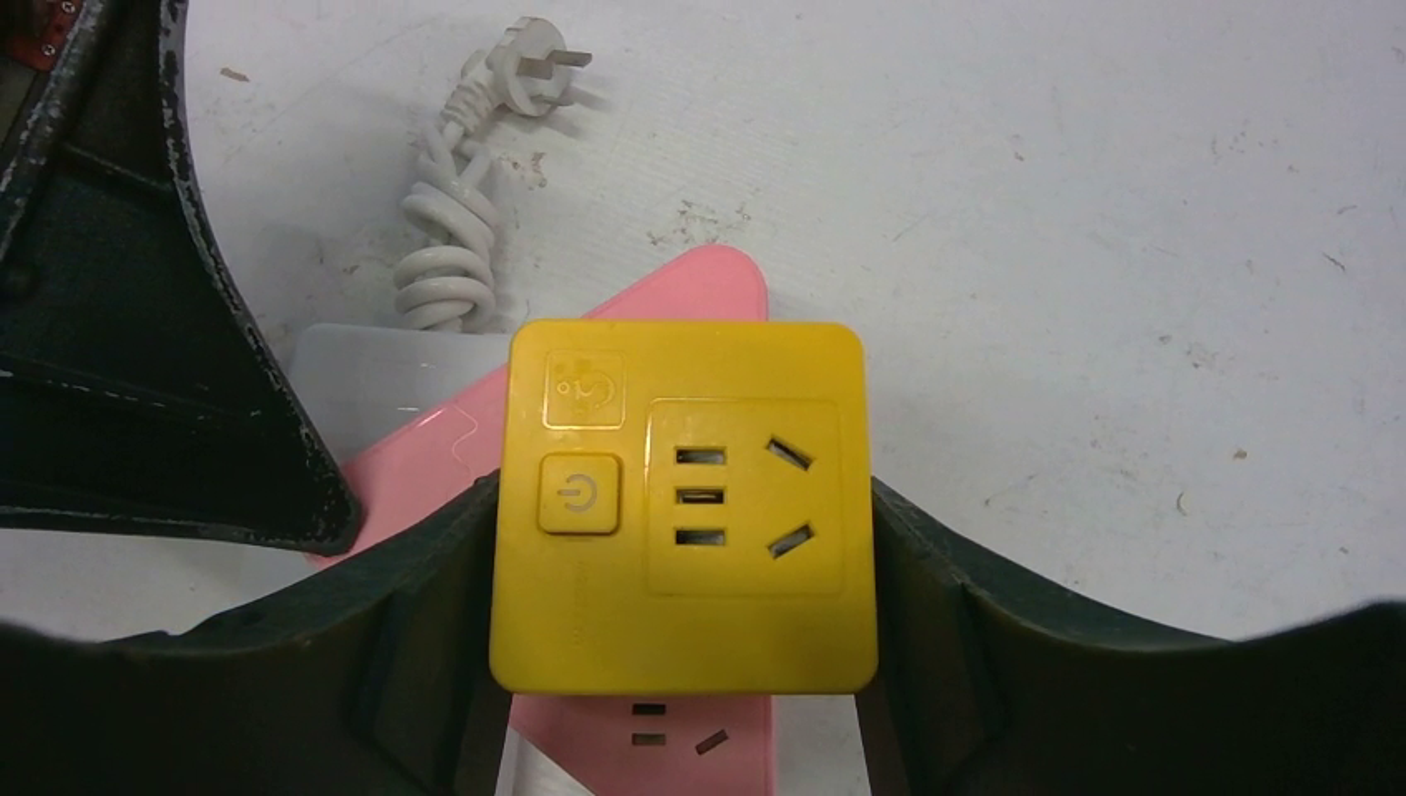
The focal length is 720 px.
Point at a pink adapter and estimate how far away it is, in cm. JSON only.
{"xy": [637, 745], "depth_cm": 15.8}
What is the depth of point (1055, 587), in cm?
8.4
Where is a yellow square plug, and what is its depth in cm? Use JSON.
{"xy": [685, 559], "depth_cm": 10.7}
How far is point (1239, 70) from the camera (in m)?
0.29
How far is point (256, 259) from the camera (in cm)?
25.7
